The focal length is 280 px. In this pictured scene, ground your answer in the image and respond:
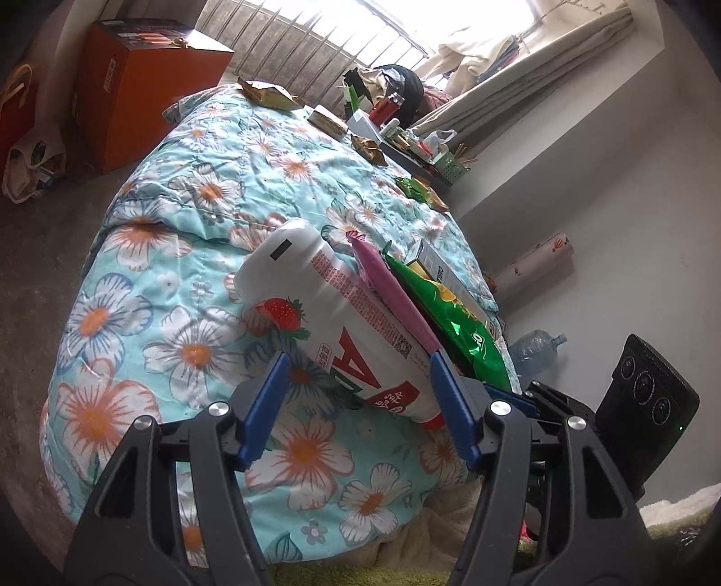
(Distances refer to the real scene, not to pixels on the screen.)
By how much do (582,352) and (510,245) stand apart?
861 millimetres

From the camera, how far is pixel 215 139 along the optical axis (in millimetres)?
227

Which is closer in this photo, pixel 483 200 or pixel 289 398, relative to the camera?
pixel 289 398

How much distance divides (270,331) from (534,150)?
1.595 m

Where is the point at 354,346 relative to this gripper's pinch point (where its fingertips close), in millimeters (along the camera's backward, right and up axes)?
(-35, -4, -1)

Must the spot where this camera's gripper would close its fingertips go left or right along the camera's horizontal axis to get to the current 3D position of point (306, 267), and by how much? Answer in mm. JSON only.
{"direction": "left", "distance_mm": 31}

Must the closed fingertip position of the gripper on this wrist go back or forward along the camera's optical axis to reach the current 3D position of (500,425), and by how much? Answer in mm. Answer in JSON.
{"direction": "back", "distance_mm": 65}

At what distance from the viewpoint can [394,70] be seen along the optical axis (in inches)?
51.77

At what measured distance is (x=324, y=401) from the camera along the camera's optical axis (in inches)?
6.89

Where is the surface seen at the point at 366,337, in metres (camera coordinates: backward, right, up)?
(-0.166, 0.003, -0.030)

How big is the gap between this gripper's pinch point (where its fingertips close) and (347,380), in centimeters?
4.7

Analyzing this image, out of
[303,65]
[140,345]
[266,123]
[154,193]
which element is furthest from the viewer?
[303,65]

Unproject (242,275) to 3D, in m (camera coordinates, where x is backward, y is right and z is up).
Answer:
(-0.152, -0.070, 0.007)

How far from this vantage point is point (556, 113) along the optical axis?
1.034 meters

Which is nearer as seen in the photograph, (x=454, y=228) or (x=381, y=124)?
(x=454, y=228)

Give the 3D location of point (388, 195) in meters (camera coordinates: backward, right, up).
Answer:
(-0.423, 0.042, 0.147)

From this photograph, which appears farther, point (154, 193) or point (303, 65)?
point (303, 65)

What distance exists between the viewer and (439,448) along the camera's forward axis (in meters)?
0.212

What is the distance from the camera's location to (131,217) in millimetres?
142

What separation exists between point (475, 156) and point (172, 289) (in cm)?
170.0

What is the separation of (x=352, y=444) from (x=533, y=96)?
1.857 metres

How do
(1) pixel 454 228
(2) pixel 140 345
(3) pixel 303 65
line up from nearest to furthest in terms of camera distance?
(2) pixel 140 345 → (1) pixel 454 228 → (3) pixel 303 65

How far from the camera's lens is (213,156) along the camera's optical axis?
21.5 cm

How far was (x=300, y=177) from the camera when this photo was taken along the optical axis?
28.5cm

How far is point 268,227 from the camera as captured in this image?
22.0 centimetres

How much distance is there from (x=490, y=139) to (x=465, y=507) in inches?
67.47

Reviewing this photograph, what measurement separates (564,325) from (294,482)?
1.877 meters
